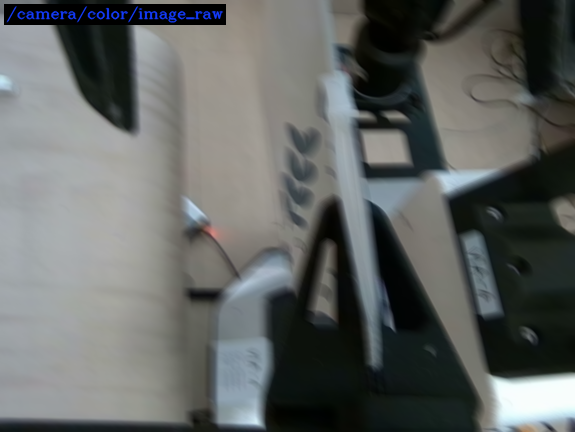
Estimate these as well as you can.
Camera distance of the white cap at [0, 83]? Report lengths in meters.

0.27

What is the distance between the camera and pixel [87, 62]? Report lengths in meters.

0.09

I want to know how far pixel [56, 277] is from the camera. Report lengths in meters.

0.23

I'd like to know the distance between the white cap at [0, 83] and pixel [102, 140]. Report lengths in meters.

0.07

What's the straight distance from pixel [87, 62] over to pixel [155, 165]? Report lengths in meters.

0.19

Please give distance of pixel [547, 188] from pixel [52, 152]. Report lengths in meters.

0.29

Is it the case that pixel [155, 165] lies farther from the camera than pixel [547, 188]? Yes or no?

yes

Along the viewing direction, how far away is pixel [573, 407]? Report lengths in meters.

0.16

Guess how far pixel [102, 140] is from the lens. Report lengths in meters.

0.27

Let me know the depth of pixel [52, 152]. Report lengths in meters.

0.26

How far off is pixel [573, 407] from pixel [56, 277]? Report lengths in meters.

0.27

